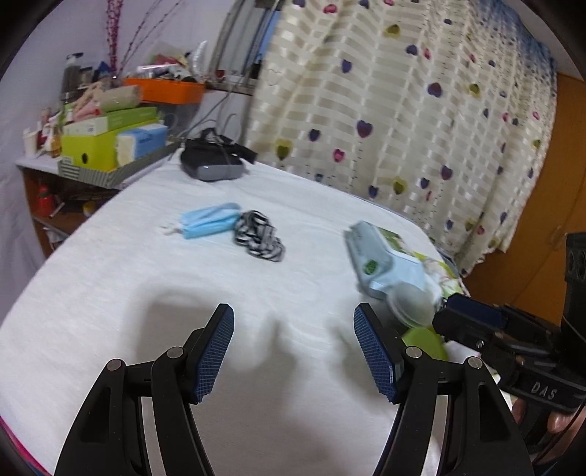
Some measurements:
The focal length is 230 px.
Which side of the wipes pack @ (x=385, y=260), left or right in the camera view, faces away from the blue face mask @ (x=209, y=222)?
right
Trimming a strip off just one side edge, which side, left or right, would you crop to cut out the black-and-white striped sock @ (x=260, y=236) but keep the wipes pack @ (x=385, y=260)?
left
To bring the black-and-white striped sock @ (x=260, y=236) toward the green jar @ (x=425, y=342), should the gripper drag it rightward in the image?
yes
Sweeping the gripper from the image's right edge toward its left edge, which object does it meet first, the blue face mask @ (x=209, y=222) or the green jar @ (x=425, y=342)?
the green jar
